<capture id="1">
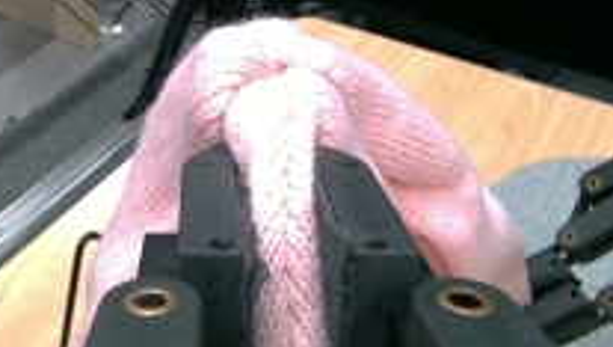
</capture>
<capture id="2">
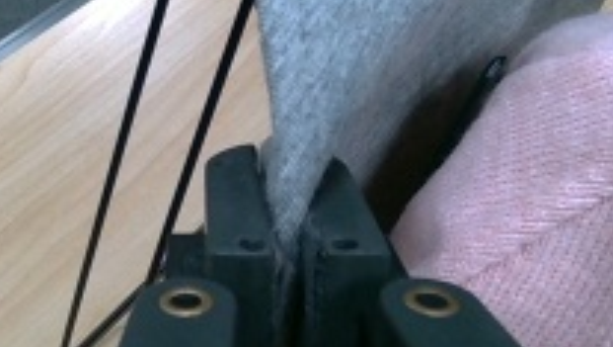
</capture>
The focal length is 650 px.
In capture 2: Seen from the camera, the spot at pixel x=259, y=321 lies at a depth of 83mm.
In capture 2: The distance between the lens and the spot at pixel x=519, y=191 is 128mm.
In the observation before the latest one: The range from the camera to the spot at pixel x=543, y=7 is 1321mm.
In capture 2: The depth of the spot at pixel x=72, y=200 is 319mm.
